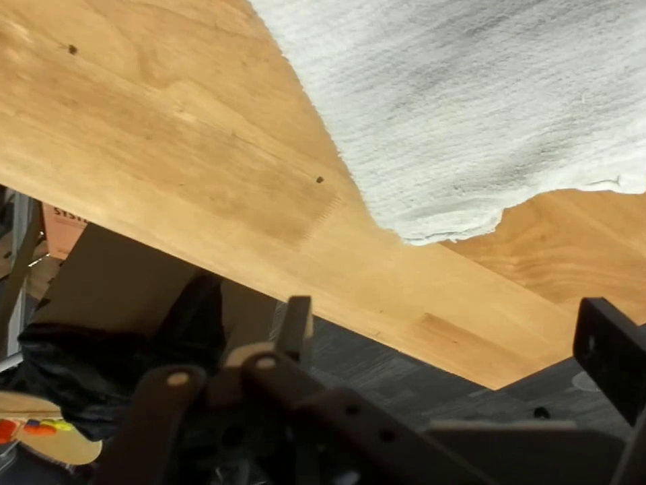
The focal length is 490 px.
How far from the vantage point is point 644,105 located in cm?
24.1

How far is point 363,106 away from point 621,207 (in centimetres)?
18.1

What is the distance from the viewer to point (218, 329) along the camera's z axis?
0.822m

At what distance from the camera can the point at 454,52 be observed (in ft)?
0.798

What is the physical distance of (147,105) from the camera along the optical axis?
31.0 centimetres

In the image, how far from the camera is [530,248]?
34.9 centimetres

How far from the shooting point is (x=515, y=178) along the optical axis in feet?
0.934

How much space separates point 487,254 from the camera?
1.180 feet

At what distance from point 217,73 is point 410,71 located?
0.109 m

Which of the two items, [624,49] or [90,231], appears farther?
[90,231]

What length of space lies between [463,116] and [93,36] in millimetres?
208

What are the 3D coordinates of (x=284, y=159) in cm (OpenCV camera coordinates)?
(-2.4, -5.4, 32.3)

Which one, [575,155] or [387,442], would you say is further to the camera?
[575,155]

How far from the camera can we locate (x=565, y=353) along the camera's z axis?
1.462ft

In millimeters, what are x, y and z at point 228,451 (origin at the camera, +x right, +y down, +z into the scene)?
(-20, 45, 107)

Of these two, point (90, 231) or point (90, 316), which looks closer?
point (90, 316)

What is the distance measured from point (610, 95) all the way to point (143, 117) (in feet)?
0.880

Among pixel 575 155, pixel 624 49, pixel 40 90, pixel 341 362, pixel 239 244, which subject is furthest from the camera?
pixel 341 362

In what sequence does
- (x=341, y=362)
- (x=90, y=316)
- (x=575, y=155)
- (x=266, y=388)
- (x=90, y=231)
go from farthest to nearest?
(x=341, y=362) → (x=90, y=231) → (x=90, y=316) → (x=575, y=155) → (x=266, y=388)

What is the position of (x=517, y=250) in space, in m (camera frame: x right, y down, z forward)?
(0.142, 0.006, 0.352)

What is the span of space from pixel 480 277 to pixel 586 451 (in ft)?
1.008

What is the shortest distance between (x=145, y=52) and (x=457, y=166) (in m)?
0.189

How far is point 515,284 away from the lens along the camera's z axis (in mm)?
381
